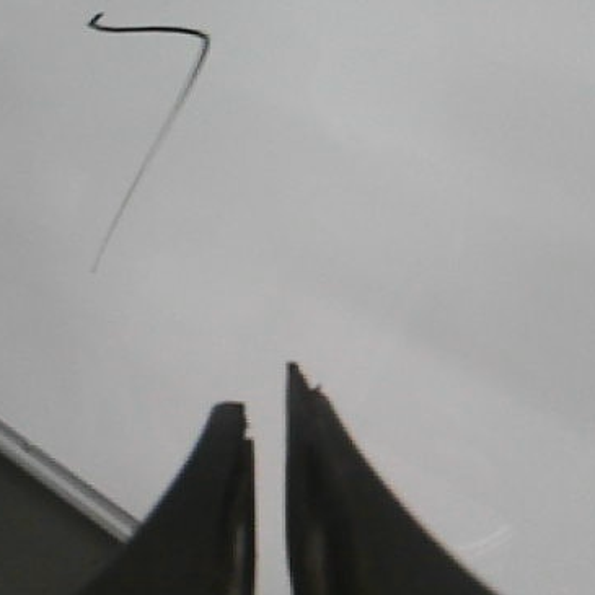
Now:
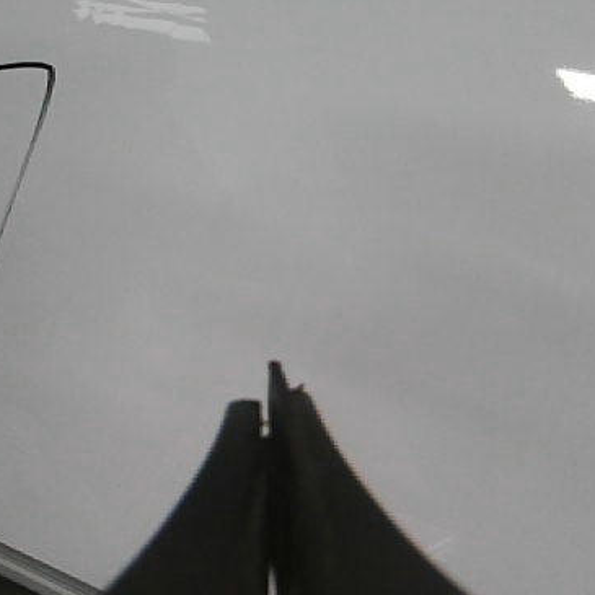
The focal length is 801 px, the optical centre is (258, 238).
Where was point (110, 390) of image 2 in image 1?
[213, 366]
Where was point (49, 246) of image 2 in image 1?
[176, 215]
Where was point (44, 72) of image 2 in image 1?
[199, 41]
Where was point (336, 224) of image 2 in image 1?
[476, 251]
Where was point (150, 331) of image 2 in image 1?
[262, 318]
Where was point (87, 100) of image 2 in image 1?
[237, 77]
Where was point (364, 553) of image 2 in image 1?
on the gripper
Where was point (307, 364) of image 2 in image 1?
[418, 386]
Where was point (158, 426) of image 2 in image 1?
[255, 412]
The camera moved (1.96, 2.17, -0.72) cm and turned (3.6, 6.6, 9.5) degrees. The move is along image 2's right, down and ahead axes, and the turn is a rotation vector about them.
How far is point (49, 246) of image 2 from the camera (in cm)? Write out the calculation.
In image 1: (176, 215)
Lens distortion: small
Corrected for the turn = (176, 215) rotated by (-3.6, -6.6, -9.5) degrees = (83, 287)
Parallax in y = 287 - 246 = 41 px
Pixels from centre = 287 - 238 = 49 px
Depth = (focal length · move down - pixels from centre · move ahead) / parallax = (801 · 2.17 - 49 · (-0.72)) / 41 = (1738.17 - (-35.28)) / 41 = 1773.45 / 41 = 43.3 cm
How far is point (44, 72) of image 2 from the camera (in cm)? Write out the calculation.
In image 1: (199, 41)
Lens distortion: small
Corrected for the turn = (199, 41) rotated by (-3.6, -6.6, -9.5) degrees = (79, 111)
Parallax in y = 111 - 72 = 39 px
Pixels from centre = 111 - 238 = -127 px
Depth = (focal length · move down - pixels from centre · move ahead) / parallax = (801 · 2.17 - (-127) · (-0.72)) / 39 = (1738.17 - 91.44) / 39 = 1646.73 / 39 = 42.2 cm
